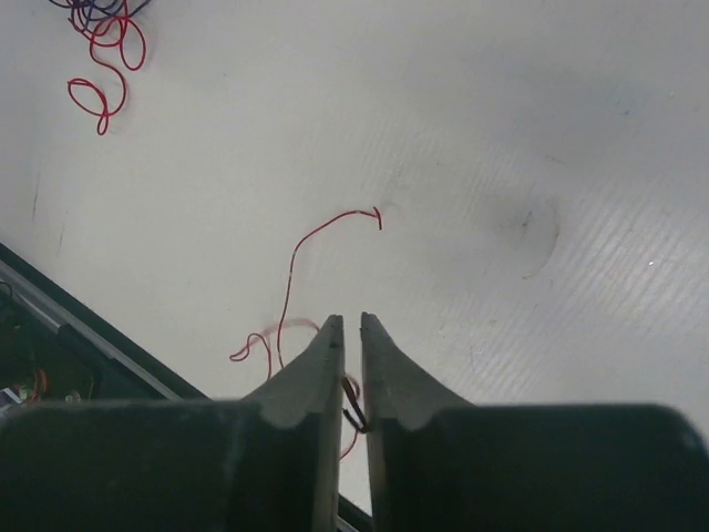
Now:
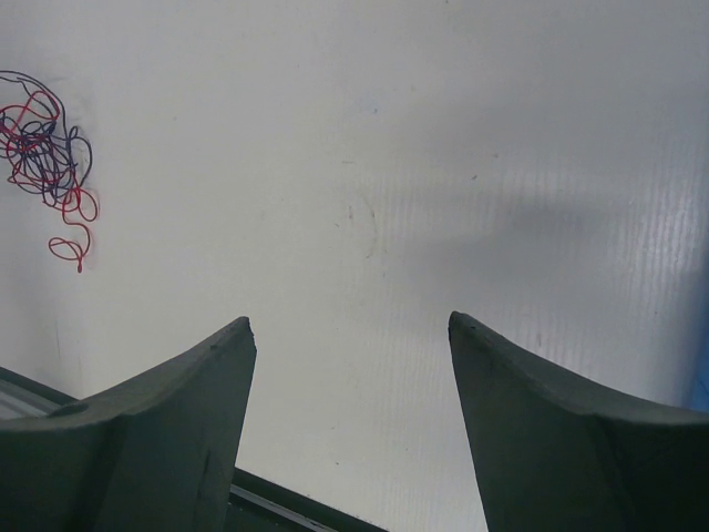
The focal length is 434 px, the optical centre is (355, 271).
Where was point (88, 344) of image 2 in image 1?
[83, 221]
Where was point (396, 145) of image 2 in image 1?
[631, 167]
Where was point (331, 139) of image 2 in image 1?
[545, 120]
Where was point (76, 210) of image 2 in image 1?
[116, 47]
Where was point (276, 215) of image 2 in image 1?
[420, 179]
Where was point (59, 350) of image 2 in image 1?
[36, 212]
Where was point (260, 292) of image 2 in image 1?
[358, 258]
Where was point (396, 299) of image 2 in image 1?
[537, 337]
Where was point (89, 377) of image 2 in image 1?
[73, 258]
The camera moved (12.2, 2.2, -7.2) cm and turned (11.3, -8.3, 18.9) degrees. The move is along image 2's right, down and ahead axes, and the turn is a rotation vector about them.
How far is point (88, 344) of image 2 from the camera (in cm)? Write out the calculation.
Match in image 1: (83, 221)
Lens distortion: small
Without the rotation = (83, 221) rotated by (-11.3, 8.3, -18.9) degrees = (172, 382)
Parallax in x = 172 - 88 = 84 px
Pixels from centre = 172 - 355 = -183 px
Depth = (focal length * move right - pixels from centre * move ahead) / parallax = (434 * 12.2 - (-183) * (-7.2)) / 84 = (5294.8 - 1317.6) / 84 = 3977.2 / 84 = 47.3 cm
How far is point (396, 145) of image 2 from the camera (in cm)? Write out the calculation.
Match in image 1: (631, 167)
Lens distortion: small
Without the rotation = (631, 167) rotated by (-11.3, 8.3, -18.9) degrees = (671, 149)
Parallax in x = 671 - 396 = 275 px
Pixels from centre = 671 - 355 = 316 px
Depth = (focal length * move right - pixels from centre * move ahead) / parallax = (434 * 12.2 - 316 * (-7.2)) / 275 = (5294.8 - (-2275.2)) / 275 = 7570 / 275 = 27.5 cm
